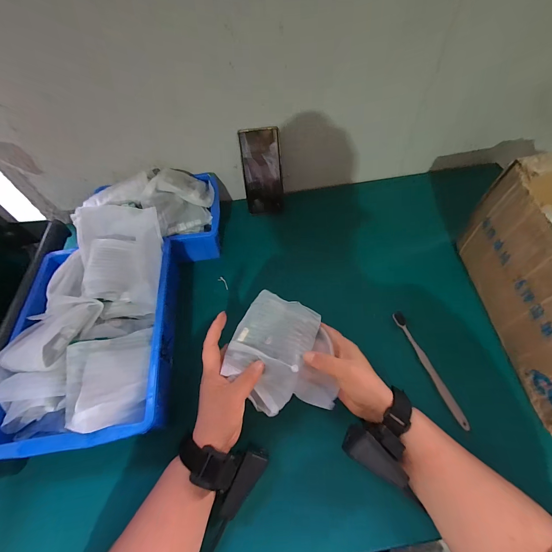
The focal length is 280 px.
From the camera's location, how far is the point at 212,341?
34.3cm

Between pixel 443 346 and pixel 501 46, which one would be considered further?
pixel 501 46

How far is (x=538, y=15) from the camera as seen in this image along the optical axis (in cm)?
49.3

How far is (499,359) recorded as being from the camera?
0.405 m

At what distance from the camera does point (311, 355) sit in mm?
343

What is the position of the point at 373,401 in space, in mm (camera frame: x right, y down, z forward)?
(110, 141, 315)

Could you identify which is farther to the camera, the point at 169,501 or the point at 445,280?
the point at 445,280

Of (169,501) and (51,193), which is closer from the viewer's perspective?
(169,501)

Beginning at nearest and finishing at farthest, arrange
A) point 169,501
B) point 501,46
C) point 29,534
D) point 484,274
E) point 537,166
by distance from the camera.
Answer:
point 169,501, point 29,534, point 537,166, point 484,274, point 501,46

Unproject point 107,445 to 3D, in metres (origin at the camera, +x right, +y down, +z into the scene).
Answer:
(-0.223, 0.224, 0.370)

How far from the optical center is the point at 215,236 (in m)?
0.496

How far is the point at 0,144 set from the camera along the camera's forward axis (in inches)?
18.29

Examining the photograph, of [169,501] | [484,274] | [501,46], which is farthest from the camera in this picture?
[501,46]

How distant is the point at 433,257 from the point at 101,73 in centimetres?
69.8

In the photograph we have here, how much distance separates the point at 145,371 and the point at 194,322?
0.422ft

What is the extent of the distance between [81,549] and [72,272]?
1.092 feet

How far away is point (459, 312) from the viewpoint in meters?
0.445

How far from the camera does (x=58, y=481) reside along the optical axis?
14.15 inches

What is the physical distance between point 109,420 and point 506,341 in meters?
0.531

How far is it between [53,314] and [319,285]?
1.280 feet

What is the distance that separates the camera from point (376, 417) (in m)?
0.330

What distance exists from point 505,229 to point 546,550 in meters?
0.352

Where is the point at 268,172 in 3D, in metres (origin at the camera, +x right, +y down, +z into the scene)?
(-0.014, -0.204, 0.550)
